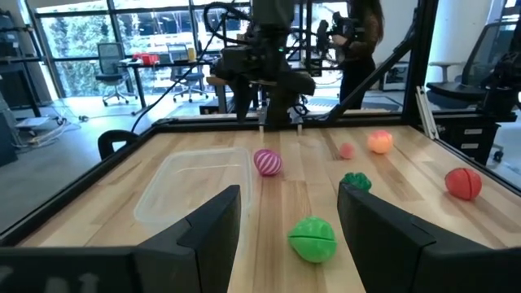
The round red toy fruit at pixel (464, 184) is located forty-one centimetres from the end effector's fingertips.
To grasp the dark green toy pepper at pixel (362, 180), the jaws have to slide right.
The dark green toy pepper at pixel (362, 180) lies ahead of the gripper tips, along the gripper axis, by twenty-six centimetres.
